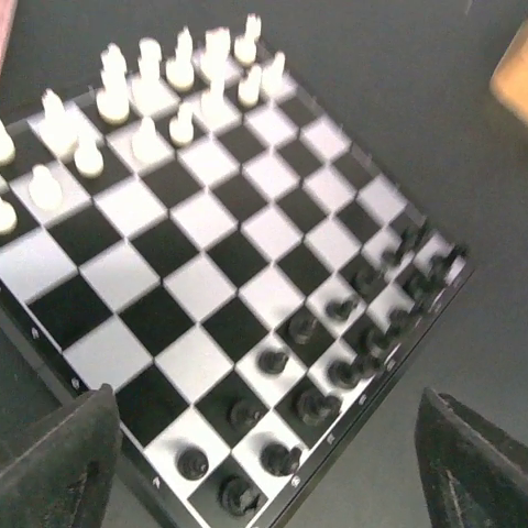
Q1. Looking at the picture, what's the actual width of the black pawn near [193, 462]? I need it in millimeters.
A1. 16 mm.

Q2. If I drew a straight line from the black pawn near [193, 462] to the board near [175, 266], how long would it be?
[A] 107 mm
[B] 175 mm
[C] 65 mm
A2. [A]

